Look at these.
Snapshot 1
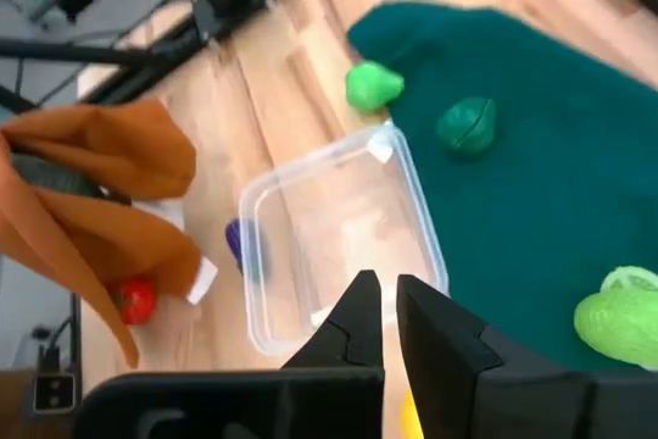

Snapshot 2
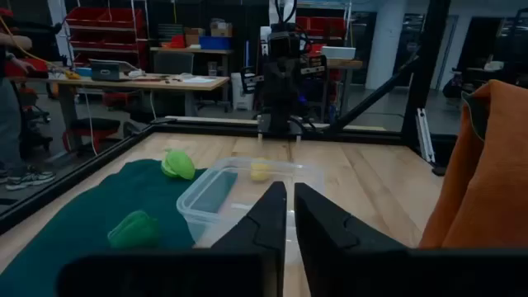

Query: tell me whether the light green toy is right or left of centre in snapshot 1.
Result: right
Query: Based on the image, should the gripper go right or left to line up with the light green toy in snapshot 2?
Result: left
